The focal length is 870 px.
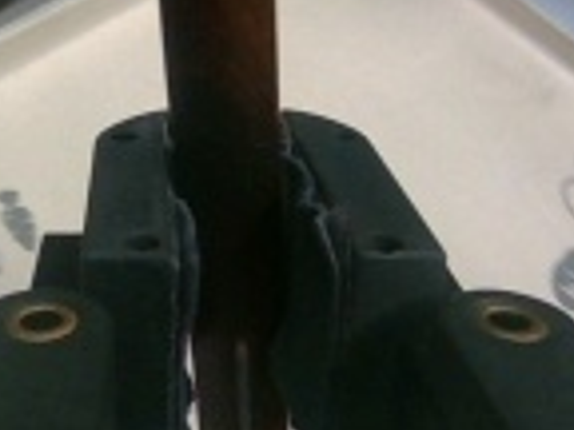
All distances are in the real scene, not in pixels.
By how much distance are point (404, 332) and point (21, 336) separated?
0.107ft

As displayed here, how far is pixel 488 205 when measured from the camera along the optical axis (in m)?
0.322

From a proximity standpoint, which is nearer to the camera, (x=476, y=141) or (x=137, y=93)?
(x=137, y=93)

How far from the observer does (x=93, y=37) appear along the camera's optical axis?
281 mm

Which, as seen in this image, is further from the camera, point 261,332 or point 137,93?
point 137,93

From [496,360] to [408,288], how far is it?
0.012m

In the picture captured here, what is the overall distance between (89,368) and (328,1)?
0.304 metres

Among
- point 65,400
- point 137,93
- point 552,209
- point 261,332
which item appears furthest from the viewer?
point 552,209

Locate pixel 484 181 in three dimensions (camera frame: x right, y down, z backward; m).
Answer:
(0.069, -0.013, -0.329)

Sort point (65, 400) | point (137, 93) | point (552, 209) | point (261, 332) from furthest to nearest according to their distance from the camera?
point (552, 209) → point (137, 93) → point (261, 332) → point (65, 400)

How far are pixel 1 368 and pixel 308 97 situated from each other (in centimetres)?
25.5

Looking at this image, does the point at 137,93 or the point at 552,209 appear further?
the point at 552,209

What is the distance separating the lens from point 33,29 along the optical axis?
25.7 centimetres

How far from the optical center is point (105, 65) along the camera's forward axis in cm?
27.6

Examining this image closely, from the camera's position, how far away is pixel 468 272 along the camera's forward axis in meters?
0.297

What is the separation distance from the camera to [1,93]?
250 millimetres

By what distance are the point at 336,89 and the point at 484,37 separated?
0.095 metres

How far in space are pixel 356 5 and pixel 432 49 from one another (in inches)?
1.40

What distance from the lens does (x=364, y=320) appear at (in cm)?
7.8

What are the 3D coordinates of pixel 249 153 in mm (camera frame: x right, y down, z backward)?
(-4, -6, -88)

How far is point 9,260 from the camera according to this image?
22.1 centimetres

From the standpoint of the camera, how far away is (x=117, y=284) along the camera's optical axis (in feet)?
0.248

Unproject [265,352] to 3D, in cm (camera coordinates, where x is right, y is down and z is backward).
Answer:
(-0.3, 1.5, -9.8)
